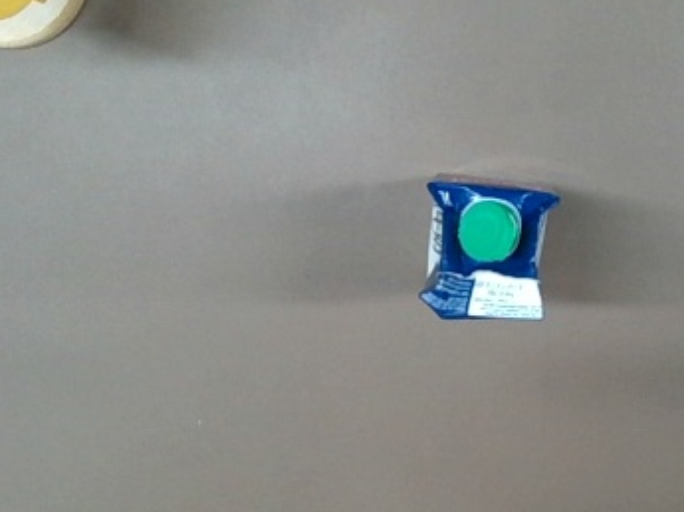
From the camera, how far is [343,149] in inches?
23.66

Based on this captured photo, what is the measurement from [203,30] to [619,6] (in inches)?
12.24

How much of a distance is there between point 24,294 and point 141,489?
0.614 ft

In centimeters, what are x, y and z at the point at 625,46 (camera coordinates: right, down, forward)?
(20.9, -15.5, 55.3)

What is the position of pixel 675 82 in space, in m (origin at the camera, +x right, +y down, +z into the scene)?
(0.247, -0.129, 0.549)

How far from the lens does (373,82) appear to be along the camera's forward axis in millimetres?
590

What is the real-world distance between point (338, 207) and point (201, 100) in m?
0.132

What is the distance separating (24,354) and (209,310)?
0.163 m

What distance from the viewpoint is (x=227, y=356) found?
640 millimetres

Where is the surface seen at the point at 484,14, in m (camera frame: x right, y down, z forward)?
(0.106, -0.178, 0.569)

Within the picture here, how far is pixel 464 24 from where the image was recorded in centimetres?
57.2

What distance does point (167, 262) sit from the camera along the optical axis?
63.8 centimetres

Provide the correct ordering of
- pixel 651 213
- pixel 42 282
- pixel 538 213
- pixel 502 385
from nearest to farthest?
pixel 538 213
pixel 651 213
pixel 502 385
pixel 42 282

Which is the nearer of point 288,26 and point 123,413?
point 288,26

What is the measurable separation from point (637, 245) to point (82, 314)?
448 millimetres

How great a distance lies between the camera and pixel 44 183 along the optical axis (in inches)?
25.49

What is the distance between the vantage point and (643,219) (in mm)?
566

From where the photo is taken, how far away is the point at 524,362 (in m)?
0.596

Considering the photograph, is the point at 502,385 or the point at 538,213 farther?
the point at 502,385

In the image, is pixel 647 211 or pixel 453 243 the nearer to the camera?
pixel 453 243

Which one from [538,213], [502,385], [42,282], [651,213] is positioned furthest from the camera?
[42,282]

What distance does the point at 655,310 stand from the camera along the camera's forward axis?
57.2cm

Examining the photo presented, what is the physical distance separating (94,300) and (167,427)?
0.392 feet
